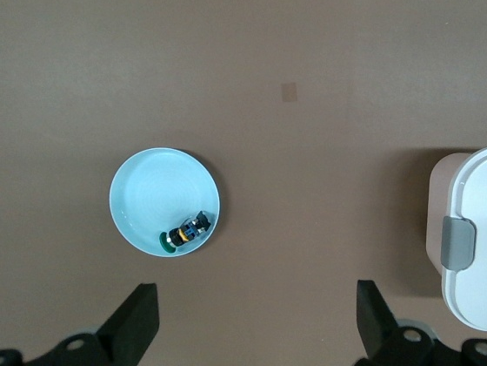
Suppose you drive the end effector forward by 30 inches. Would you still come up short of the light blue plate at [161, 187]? no
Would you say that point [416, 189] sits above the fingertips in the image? Yes.
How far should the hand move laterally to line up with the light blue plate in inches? Roughly 7.6 inches left.
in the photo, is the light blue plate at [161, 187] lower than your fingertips No.
